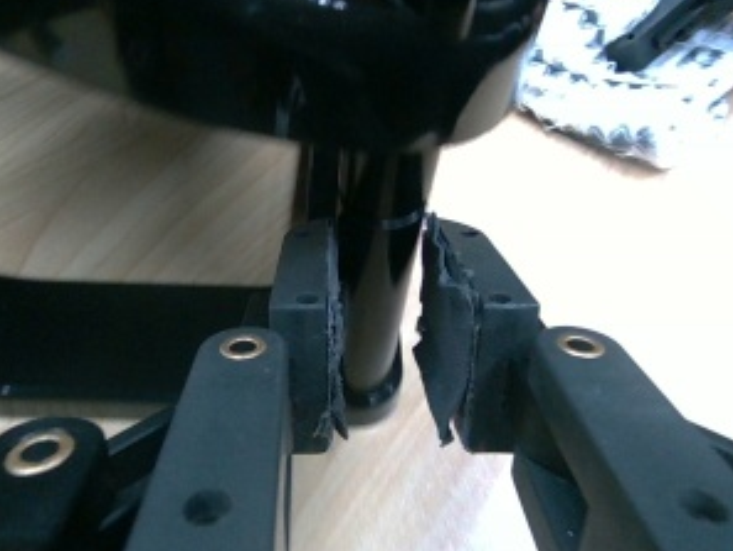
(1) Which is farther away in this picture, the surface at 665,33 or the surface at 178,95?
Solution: the surface at 665,33
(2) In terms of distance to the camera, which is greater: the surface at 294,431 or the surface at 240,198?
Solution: It's the surface at 240,198.
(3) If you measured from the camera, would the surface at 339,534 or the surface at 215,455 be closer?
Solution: The surface at 215,455 is closer.
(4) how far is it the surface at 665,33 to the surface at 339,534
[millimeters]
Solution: 249 millimetres
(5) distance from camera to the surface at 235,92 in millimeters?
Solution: Somewhere near 72 millimetres.
